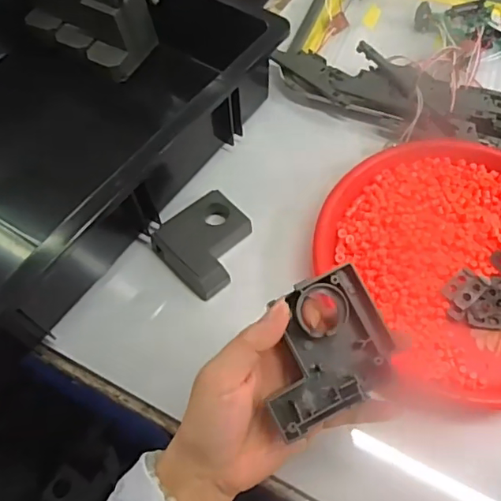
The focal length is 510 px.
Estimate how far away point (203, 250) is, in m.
0.449
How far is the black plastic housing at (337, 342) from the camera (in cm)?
30.2
